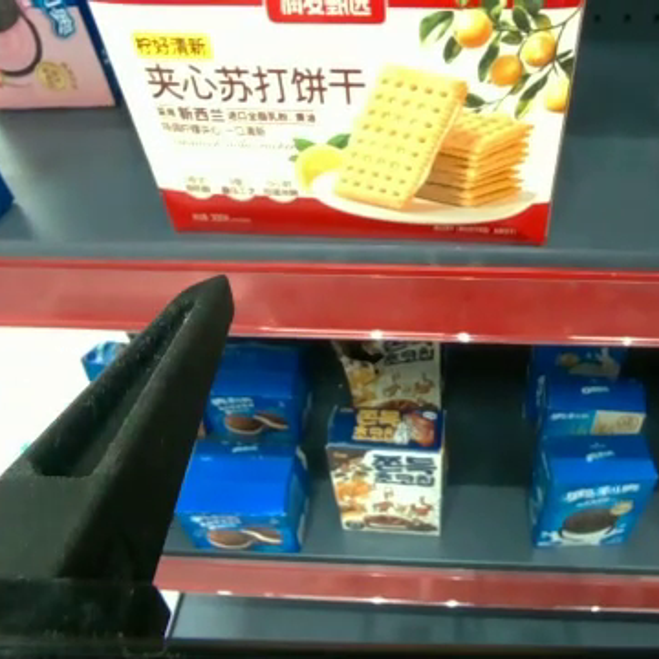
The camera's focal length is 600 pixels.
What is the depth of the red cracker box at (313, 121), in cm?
28.7
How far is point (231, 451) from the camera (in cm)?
63.0
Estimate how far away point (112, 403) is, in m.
0.093
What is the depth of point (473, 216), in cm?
31.6
